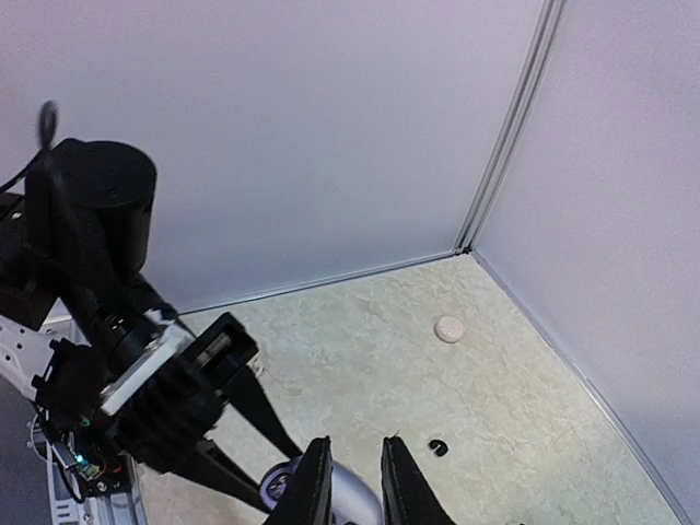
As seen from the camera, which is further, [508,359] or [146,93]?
[508,359]

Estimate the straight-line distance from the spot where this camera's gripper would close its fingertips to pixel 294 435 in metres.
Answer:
0.396

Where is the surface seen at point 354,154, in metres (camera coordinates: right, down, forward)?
(0.005, -0.165, 0.565)

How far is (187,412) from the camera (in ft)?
0.328

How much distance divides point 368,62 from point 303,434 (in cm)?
50.6

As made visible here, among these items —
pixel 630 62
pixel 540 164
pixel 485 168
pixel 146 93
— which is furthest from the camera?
pixel 485 168

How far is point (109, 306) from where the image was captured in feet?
0.600

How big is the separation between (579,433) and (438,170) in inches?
20.83

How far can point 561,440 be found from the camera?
477 mm

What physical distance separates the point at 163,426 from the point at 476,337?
0.596 meters

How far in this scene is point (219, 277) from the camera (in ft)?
1.982

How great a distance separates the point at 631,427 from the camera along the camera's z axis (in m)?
0.500

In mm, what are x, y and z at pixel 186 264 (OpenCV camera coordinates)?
(-263, 5, 556)

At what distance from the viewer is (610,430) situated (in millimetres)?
495

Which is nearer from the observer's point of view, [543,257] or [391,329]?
[391,329]

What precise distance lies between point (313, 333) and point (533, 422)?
1.241 feet

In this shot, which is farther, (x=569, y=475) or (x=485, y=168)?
(x=485, y=168)

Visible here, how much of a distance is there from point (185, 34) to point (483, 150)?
0.566m

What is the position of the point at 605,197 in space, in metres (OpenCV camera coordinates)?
(0.425, -0.106, 0.519)

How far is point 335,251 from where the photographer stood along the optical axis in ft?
2.247

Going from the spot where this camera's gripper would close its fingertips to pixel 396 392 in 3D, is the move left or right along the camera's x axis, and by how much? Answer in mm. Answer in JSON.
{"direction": "right", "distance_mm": 64}

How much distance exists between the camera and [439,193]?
0.708 m

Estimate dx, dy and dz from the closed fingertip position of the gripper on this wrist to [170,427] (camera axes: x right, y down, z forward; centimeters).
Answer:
(-5.8, -0.1, 0.6)

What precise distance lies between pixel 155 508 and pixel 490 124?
31.55 inches

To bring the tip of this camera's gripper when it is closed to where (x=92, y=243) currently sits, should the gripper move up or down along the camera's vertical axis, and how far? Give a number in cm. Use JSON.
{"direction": "up", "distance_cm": 6.1}

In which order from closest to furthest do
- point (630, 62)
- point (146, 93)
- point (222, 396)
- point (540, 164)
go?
point (222, 396), point (146, 93), point (630, 62), point (540, 164)

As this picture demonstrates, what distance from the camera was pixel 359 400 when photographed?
0.496 m
